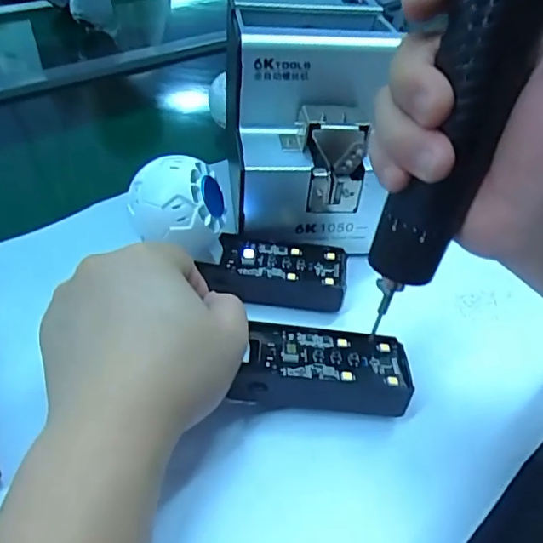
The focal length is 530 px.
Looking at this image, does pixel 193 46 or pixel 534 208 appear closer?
pixel 534 208

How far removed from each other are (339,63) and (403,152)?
176mm

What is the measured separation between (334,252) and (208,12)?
1.06 metres

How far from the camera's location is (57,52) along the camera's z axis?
37.66 inches

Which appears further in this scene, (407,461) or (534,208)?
(407,461)

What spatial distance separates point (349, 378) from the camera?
28.8 centimetres

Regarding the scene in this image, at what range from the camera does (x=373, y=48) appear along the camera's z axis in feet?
1.18

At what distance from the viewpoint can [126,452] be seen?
0.20 meters

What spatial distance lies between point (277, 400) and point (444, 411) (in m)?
0.11

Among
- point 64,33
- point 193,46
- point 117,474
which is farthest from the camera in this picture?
point 64,33

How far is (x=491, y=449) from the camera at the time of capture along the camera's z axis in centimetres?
30.4

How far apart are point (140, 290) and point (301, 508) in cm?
13.4

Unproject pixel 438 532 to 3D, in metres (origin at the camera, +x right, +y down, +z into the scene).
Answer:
(0.084, 0.130, 0.264)

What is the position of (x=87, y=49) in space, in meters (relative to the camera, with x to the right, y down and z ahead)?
(-0.328, -0.395, 0.940)

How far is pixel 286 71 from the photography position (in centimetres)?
36.2

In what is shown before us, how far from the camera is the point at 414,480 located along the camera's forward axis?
11.17 inches

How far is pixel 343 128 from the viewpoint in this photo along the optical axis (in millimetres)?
360

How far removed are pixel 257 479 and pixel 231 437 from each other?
2.8 centimetres

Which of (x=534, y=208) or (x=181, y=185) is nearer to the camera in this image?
(x=534, y=208)

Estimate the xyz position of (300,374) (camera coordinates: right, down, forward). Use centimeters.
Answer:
(1.6, 5.6, 28.7)

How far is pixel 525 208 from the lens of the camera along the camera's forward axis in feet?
0.70

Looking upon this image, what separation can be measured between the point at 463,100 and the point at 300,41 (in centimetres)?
18.5

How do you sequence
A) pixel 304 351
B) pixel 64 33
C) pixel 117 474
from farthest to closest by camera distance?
1. pixel 64 33
2. pixel 304 351
3. pixel 117 474
